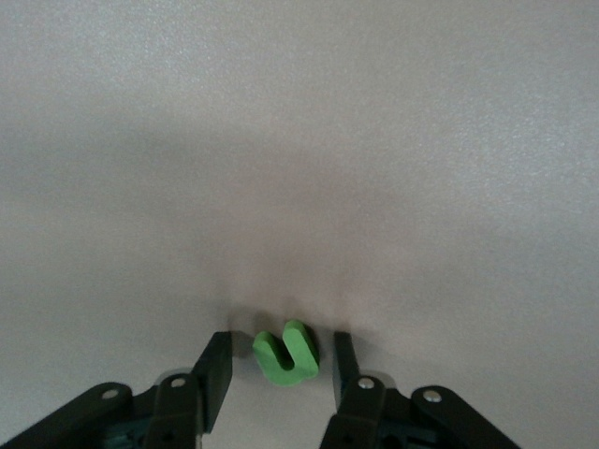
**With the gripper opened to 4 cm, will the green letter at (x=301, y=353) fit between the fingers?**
Yes.

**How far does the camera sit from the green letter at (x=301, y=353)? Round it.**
Roughly 6 in.

